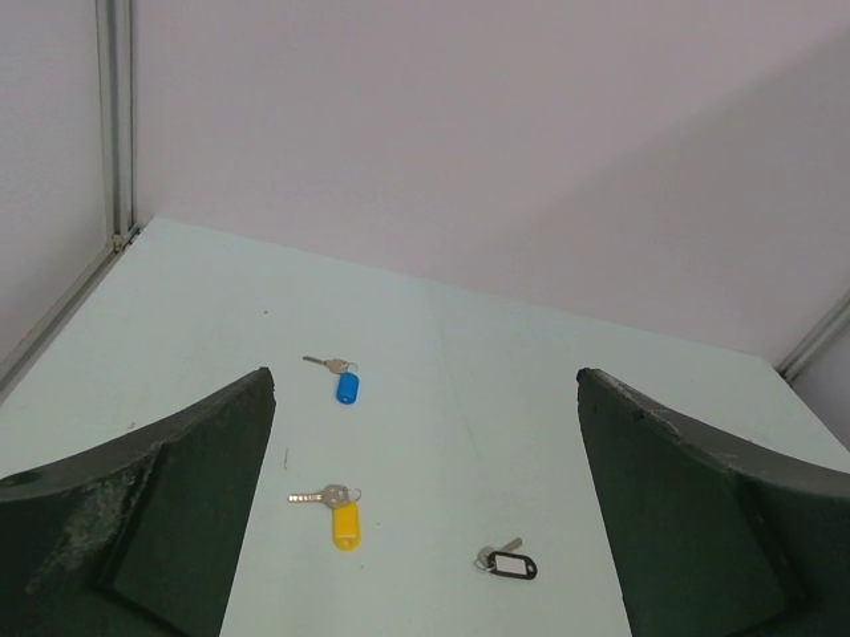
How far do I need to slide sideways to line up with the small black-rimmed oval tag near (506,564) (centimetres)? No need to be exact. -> Probably 7 centimetres to the right.
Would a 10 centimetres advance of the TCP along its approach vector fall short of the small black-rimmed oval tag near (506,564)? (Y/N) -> N
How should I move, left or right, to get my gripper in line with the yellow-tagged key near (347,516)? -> Left, that's it.
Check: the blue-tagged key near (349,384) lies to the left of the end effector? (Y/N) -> Y
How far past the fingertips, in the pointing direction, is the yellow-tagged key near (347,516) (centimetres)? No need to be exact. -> 8 centimetres in the pointing direction.
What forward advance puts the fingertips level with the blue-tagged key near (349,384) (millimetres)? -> Estimated 235 millimetres.
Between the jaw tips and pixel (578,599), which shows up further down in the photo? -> In the photo, pixel (578,599) appears further down.
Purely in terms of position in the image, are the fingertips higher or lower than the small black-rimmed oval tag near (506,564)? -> In the image, the fingertips appear higher than the small black-rimmed oval tag near (506,564).
